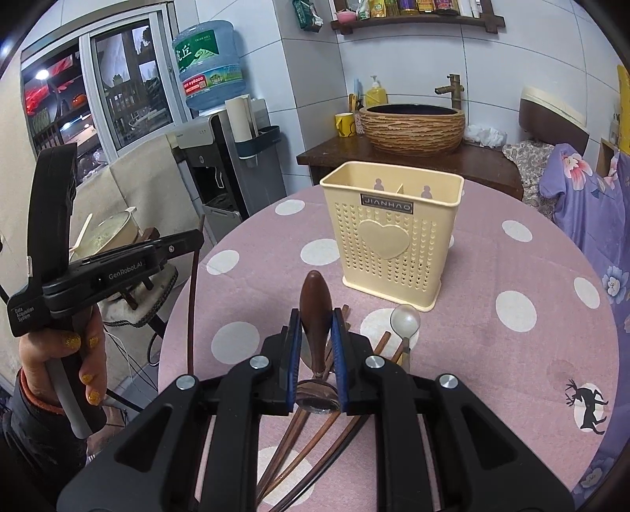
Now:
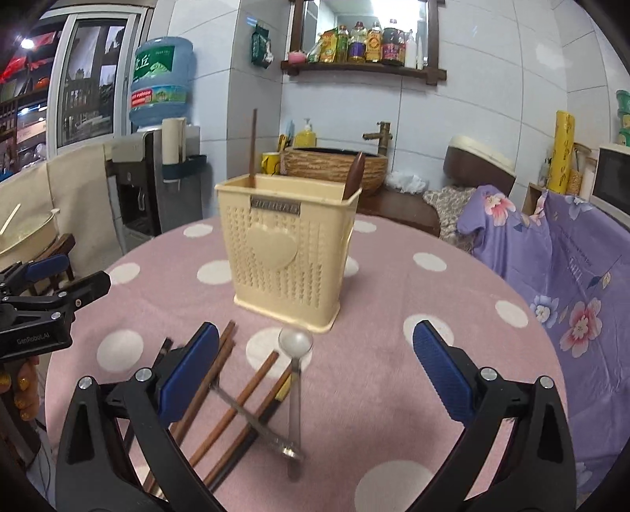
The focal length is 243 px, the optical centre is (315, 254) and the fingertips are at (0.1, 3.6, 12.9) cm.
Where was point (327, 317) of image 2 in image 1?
[432, 297]
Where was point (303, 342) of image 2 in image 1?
[412, 323]
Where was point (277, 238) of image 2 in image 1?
[389, 233]
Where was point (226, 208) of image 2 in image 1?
[334, 203]
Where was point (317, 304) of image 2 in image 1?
[424, 287]
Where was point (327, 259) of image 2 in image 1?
[437, 251]
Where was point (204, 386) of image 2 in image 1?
[326, 372]
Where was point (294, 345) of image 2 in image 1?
[404, 326]
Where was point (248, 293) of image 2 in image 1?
[356, 276]
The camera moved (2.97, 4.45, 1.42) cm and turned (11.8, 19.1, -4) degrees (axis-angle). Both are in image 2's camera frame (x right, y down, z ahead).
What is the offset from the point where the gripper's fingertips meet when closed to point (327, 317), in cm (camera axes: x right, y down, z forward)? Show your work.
In image 1: (432, 297)
Lens distortion: too large to triangulate
Depth ≈ 26.5 cm
Right of the camera ≈ 1.3 cm
Down from the camera ≈ 7.1 cm
Offset = (right, down, depth) − fingertips = (1.3, 7.1, 26.5) − (0.1, 3.6, 12.9) = (1.2, 3.5, 13.6) cm
Would the fingertips close on that exact spot? no
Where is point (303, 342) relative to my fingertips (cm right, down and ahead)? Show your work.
In image 1: (412, 323)
Lens distortion: small
With the camera's turn undone = (412, 323) rotated by (-11.8, -19.1, 4) degrees = (324, 378)
Parallax in y = 378 − 342 = 36 px
Pixels from centre = 378 − 254 = 124 px
Depth = (focal length × move down − pixels from centre × move ahead) / parallax = (243 × 4.45 − 124 × 1.42) / 36 = (1081.35 − 176.08) / 36 = 905.27 / 36 = 25.1 cm
Right of the camera ≈ -1.4 cm
Down from the camera ≈ 9.6 cm
Offset = (right, down, depth) − fingertips = (-1.4, 9.6, 25.1) − (0.1, 3.6, 12.9) = (-1.5, 6.0, 12.2) cm
Would the fingertips close on that exact spot? no
